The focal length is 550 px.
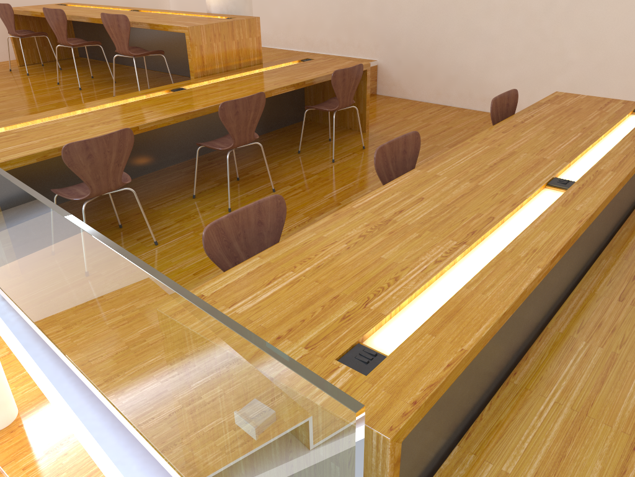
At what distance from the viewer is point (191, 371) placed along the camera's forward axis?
1.40 metres

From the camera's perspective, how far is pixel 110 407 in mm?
2071

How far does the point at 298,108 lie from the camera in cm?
527

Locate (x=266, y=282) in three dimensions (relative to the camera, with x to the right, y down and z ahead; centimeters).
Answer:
(-15, 13, 164)

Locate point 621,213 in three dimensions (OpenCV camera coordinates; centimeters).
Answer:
(143, -12, 259)

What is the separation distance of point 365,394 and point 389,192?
1145mm

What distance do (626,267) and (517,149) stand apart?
0.74 meters

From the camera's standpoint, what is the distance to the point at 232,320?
119 centimetres

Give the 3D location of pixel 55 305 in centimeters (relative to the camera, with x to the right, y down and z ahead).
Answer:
(-101, 26, 213)

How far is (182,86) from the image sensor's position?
4.05m

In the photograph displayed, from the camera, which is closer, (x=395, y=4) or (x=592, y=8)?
(x=592, y=8)

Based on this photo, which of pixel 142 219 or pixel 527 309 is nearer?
pixel 527 309

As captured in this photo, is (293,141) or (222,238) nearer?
(222,238)

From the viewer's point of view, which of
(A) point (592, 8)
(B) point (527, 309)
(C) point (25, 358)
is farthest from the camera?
(A) point (592, 8)

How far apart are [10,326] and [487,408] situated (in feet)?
7.64

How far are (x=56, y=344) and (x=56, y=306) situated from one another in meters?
0.31

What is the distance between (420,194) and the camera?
2195mm

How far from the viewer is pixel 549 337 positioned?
1874 millimetres

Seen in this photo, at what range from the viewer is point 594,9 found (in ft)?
15.1

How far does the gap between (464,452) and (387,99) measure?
5.06 meters

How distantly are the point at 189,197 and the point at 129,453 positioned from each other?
194 cm

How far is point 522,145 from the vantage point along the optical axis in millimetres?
2713

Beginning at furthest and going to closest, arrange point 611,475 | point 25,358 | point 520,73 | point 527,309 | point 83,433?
point 520,73 → point 25,358 → point 83,433 → point 527,309 → point 611,475
